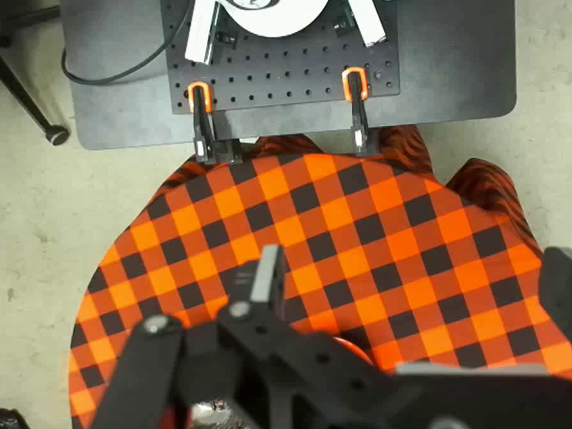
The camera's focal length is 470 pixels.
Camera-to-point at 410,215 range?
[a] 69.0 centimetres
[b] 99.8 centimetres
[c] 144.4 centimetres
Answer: [a]
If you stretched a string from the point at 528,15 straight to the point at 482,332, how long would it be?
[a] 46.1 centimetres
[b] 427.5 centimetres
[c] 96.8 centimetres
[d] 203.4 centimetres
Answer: [c]
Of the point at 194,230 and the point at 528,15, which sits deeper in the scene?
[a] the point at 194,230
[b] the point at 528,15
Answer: [b]
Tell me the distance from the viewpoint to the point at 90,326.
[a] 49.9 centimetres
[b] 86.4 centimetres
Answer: [b]
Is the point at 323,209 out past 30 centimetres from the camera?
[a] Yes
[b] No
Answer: [a]
